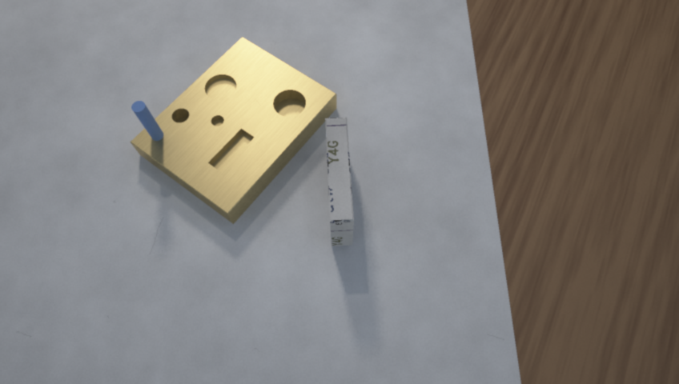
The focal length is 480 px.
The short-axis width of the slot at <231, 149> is 1.2 cm.
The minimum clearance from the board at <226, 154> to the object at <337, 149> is 1.7 cm.
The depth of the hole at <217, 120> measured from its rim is 0.5 cm.
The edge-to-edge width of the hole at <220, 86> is 2.3 cm.
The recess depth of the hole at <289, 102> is 1.0 cm.
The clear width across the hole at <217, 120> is 0.9 cm.
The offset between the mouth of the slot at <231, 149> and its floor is 0.5 cm.
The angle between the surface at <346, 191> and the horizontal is 1°.
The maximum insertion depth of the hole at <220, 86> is 0.4 cm.
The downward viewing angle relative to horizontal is 65°.
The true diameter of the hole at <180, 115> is 1.2 cm.
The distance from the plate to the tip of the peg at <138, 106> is 3.4 cm.
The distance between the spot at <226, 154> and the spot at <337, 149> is 8.3 cm.
